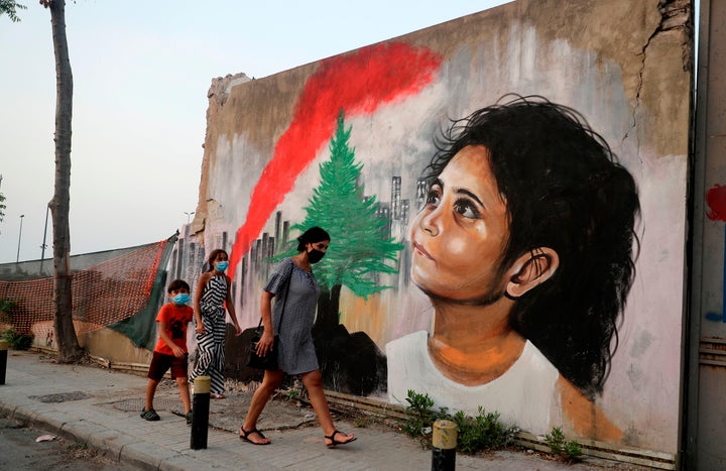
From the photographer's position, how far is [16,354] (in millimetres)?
11680

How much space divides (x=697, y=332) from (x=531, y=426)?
5.26ft

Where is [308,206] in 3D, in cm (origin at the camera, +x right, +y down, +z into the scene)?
(-71, -38, 752)

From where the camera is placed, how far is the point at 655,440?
4594 millimetres

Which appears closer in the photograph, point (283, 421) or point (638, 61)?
point (638, 61)

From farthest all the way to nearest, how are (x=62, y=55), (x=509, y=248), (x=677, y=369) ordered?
(x=62, y=55) → (x=509, y=248) → (x=677, y=369)

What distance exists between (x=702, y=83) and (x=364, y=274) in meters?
3.83

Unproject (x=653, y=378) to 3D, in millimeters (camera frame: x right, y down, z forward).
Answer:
(2332, 1148, 4656)

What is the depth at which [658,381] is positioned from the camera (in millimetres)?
4629

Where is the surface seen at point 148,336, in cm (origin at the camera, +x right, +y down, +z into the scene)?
(-358, 169, 971)

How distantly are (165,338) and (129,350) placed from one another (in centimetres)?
439

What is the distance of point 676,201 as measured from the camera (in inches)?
185

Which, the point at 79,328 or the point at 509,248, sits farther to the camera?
the point at 79,328

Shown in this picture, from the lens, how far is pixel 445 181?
6125 mm

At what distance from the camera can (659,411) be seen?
15.1 ft

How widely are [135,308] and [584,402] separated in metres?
7.78

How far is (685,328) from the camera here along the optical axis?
15.4ft

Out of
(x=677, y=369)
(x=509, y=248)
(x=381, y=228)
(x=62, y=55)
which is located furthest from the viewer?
(x=62, y=55)

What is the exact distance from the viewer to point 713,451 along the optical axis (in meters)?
4.68

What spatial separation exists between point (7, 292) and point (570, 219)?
1265 cm

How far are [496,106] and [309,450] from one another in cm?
374

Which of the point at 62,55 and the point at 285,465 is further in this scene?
the point at 62,55

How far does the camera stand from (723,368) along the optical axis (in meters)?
4.70
